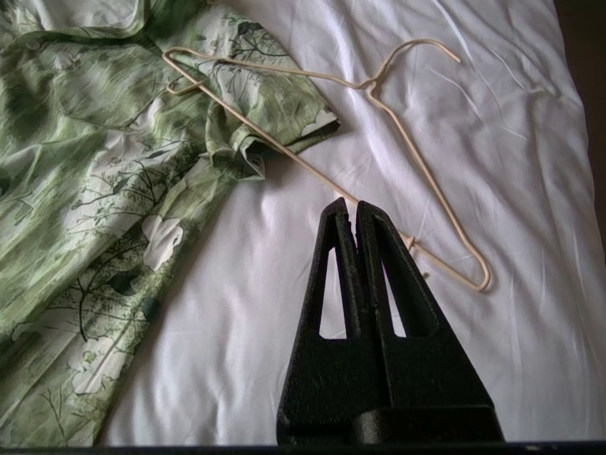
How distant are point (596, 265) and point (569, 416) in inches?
5.32

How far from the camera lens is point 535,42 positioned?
446mm

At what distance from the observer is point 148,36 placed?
464 millimetres

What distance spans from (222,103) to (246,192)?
0.346 ft

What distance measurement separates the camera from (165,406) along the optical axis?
12.08 inches

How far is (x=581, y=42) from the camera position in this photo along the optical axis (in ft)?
4.173

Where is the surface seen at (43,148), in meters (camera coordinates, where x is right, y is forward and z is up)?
(-0.238, 0.387, 0.073)

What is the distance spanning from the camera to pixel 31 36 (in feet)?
1.431

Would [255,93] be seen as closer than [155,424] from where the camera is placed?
No

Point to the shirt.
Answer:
[44, 189]

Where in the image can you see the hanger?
(398,152)

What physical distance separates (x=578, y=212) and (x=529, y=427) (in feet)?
0.656

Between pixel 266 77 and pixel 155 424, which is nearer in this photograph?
pixel 155 424

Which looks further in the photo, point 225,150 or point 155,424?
point 225,150

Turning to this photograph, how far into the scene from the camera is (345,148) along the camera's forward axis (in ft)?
1.273

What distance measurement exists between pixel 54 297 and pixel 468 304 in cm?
31.9

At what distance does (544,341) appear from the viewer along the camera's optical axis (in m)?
0.300

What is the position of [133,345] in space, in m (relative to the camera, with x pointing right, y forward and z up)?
(-0.127, 0.313, -0.089)

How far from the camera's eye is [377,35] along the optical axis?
0.451 m
